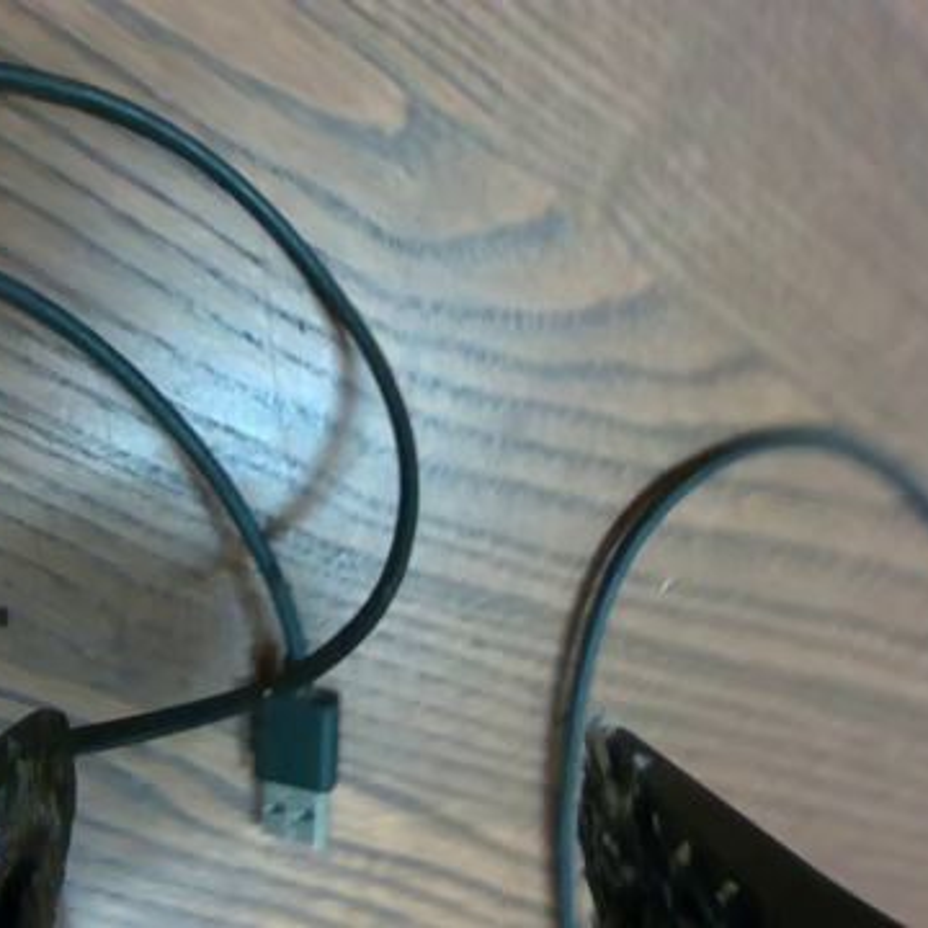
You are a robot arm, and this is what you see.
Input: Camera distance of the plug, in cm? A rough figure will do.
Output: Around 15 centimetres
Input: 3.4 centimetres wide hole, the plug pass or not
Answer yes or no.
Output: Yes
